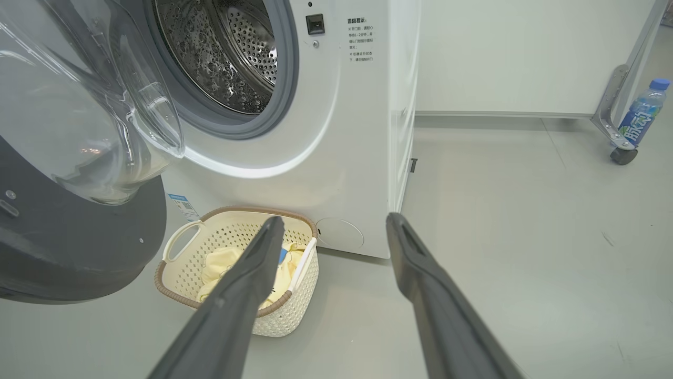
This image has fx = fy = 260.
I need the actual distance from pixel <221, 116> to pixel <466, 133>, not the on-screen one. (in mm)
826 mm
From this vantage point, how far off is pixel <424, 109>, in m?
0.939 m
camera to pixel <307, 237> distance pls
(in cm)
53.6 cm
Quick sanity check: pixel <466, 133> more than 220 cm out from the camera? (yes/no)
no
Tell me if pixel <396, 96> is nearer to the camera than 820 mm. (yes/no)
yes
